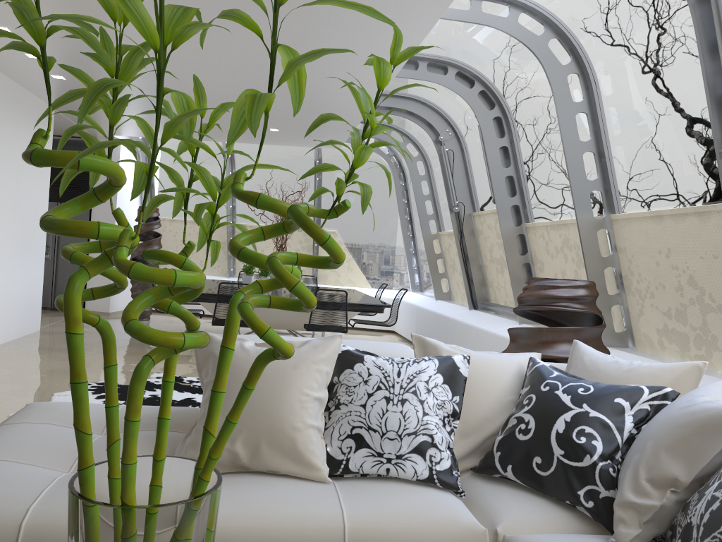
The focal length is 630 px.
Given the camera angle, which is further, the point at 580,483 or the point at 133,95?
the point at 133,95

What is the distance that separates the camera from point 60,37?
5.18 metres

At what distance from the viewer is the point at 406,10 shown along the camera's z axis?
13.4 feet

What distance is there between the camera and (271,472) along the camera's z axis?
7.22ft

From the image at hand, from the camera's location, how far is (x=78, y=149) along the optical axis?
11771mm

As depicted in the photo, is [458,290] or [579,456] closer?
[579,456]

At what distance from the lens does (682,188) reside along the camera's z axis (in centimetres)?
396

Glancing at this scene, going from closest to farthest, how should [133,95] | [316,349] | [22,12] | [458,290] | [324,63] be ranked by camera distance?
[22,12] < [316,349] < [324,63] < [133,95] < [458,290]

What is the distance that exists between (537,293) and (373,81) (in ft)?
9.35

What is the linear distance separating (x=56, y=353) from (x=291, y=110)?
371cm

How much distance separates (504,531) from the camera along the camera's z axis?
197 cm

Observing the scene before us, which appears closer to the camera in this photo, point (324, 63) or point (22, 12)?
point (22, 12)

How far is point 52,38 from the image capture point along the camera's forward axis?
523 cm

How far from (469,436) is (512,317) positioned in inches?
181

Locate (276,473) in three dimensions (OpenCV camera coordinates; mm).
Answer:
(-296, 709, 2195)

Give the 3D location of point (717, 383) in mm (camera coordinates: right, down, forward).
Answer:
(1213, 383, 2129)

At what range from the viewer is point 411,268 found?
11058 mm

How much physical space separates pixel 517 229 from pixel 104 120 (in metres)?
5.92

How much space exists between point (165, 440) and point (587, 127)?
4.64m

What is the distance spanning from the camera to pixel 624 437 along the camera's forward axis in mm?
2105

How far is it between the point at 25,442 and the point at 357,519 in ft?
4.26

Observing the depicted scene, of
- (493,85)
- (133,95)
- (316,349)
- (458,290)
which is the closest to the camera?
(316,349)

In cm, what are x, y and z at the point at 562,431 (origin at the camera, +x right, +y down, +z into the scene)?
(70, 55, 216)
